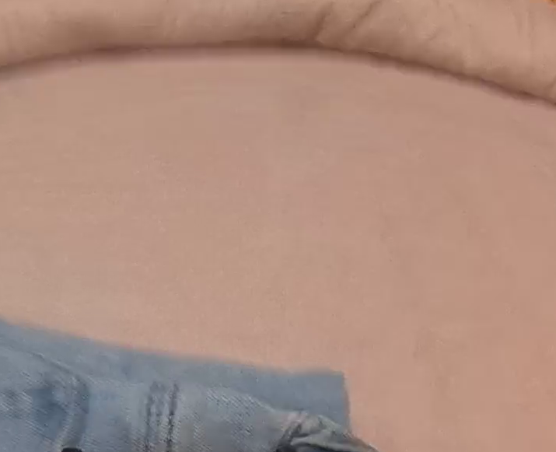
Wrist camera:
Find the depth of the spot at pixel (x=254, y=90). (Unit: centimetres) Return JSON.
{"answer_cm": 34.0}
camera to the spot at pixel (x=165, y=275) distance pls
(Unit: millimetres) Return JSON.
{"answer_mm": 216}
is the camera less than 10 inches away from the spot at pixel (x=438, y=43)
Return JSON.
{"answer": false}
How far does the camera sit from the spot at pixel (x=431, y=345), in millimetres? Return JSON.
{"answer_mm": 200}
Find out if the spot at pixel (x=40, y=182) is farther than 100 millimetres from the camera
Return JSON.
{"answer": true}
